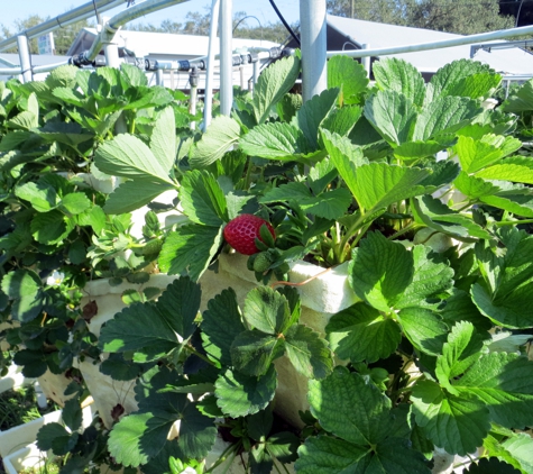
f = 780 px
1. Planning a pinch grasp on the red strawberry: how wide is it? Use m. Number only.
0.032
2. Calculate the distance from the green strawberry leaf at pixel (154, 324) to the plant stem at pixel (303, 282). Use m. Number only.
0.156
